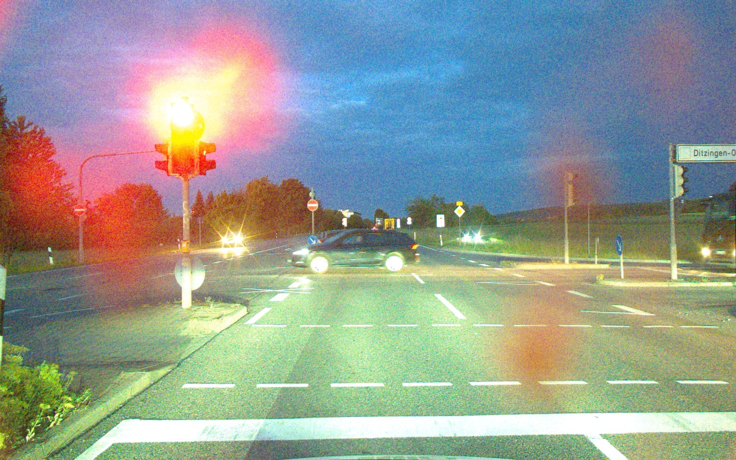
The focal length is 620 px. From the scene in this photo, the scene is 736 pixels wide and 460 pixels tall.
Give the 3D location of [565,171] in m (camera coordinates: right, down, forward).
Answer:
(8.03, -2.20, 25.90)

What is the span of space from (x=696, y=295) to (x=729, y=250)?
10086 mm

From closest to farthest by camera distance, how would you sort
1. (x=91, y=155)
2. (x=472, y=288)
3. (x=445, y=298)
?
(x=445, y=298)
(x=472, y=288)
(x=91, y=155)

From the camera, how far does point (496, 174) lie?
149 feet

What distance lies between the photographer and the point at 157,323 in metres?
9.35

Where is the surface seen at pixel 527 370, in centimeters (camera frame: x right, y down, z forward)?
(166, 149, 672)

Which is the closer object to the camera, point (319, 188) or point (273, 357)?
point (273, 357)

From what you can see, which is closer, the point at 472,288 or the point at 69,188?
the point at 472,288

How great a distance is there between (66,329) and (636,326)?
8.84 meters

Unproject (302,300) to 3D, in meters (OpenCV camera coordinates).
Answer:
(-1.53, 1.52, 13.27)

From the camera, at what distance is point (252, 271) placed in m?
22.7

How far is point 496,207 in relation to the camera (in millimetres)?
45332

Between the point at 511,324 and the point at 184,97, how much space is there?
6529 mm

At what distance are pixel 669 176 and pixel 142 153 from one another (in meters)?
27.8

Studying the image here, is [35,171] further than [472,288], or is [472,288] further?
[35,171]

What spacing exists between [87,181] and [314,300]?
25.9 m

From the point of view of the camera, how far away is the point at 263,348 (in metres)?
7.93

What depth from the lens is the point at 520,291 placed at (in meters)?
15.5

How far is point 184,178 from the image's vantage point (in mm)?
10596

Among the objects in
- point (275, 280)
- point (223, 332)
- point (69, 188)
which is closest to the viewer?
point (223, 332)

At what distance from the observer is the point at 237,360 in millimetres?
7200

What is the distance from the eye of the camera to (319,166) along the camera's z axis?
35.0 meters

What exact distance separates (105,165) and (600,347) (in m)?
32.7
